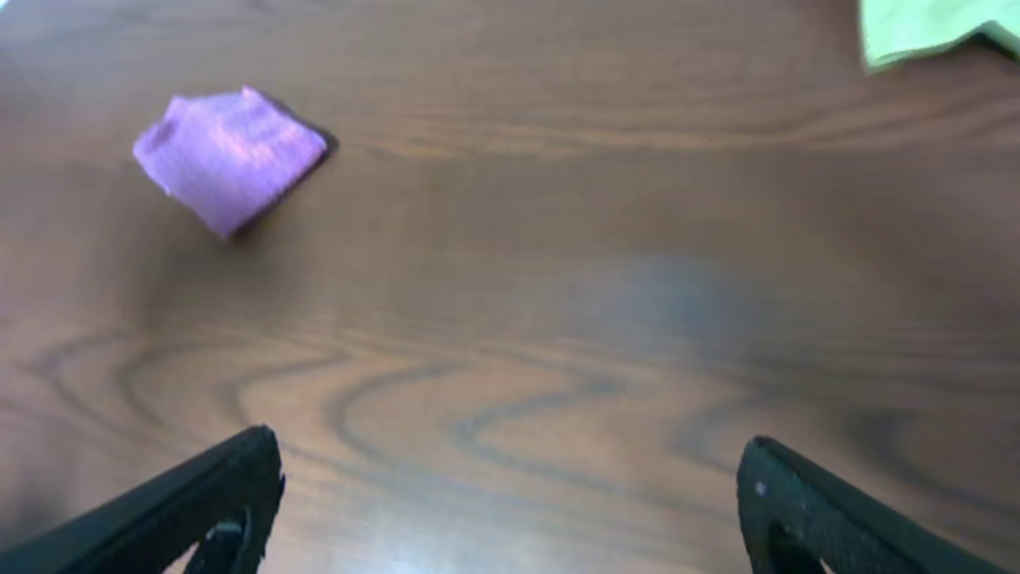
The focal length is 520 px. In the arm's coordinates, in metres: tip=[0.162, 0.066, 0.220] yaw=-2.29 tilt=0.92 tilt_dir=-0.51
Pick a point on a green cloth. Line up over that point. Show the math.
Green cloth: pixel (912, 29)
Going straight down, the gripper lands at: (613, 522)
Error right in the image ≈ 0.230 m
Error up in the image ≈ 0.305 m
Image right, in the arm's axes = (cos(yaw), sin(yaw)) = (cos(-2.29), sin(-2.29)) = (-0.659, -0.752)
Image up, in the arm's axes = (-sin(yaw), cos(yaw)) = (0.752, -0.659)
Move = error right · image right + error up · image up = 0.230 · (-0.659, -0.752) + 0.305 · (0.752, -0.659) = (0.078, -0.374) m
Goal = tip + move = (0.162, 0.066) + (0.078, -0.374) = (0.240, -0.308) m
Length of the move = √(0.078² + (-0.374)²) = 0.382 m
Lined up to begin with (within 0.02 m)? 0.382 ≥ 0.02, so no
